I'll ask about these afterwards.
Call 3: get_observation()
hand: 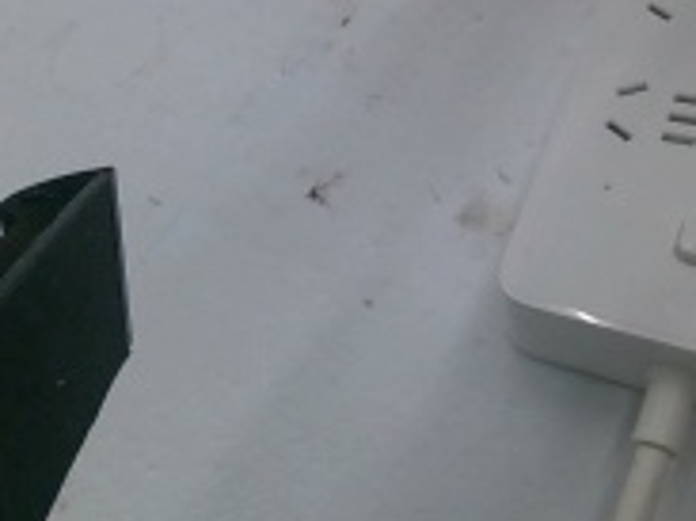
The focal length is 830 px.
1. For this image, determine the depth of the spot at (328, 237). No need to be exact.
Approx. 251 millimetres
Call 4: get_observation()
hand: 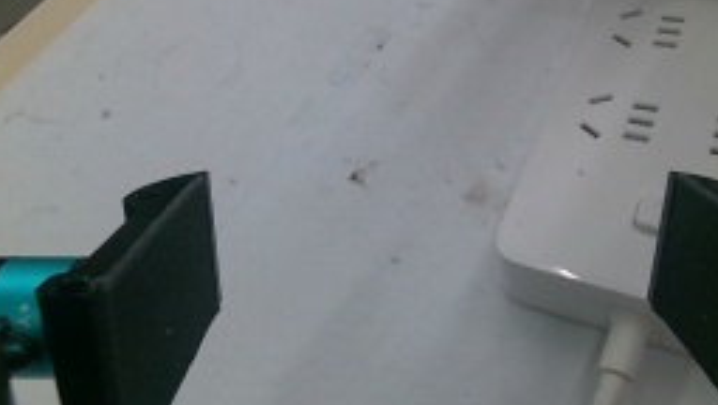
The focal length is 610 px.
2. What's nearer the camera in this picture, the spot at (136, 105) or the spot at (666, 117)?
The spot at (666, 117)
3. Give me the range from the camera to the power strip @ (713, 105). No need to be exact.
Approx. 188 millimetres
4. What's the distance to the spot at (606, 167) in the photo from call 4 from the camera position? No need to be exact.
Approx. 187 millimetres
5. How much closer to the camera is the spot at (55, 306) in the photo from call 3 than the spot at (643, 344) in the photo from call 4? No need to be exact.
85 millimetres
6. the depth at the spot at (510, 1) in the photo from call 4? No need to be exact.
Approx. 283 millimetres
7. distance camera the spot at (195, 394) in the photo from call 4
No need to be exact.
Approx. 219 millimetres
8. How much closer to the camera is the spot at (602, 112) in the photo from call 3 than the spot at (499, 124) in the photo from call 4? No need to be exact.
35 millimetres
